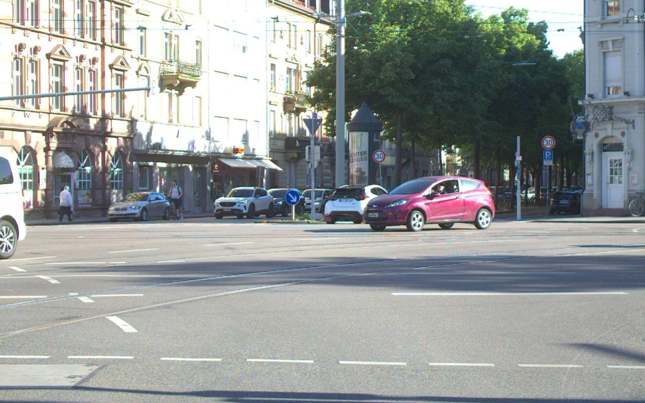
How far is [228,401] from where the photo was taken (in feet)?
29.5

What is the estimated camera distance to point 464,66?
2723 inches

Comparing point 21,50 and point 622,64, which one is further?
point 21,50

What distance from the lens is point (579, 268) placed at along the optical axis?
21.6 meters

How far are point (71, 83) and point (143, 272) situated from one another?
2001 inches

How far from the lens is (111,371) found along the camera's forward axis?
10.1 meters

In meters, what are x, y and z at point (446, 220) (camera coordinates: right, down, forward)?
(3.30, 0.50, 36.99)

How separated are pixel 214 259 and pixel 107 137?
50.4 m

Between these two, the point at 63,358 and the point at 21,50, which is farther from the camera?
the point at 21,50

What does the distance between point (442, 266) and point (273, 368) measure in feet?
37.5

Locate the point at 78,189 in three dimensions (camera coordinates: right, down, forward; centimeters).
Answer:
(-1136, -57, 6500)

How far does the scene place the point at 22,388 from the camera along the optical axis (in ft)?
30.6

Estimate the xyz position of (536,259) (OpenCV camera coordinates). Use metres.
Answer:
(3.63, 0.98, 23.56)

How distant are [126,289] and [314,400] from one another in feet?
28.3

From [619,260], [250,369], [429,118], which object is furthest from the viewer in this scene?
[429,118]

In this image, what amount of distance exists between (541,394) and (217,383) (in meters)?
2.26

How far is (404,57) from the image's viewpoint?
6737 centimetres

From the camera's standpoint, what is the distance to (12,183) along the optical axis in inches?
945

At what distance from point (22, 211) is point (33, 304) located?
8.98 meters

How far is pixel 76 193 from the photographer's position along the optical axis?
2561 inches

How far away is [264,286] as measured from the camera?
709 inches

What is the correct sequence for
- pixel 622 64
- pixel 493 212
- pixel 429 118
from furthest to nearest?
pixel 429 118
pixel 622 64
pixel 493 212

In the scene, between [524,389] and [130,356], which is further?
[130,356]
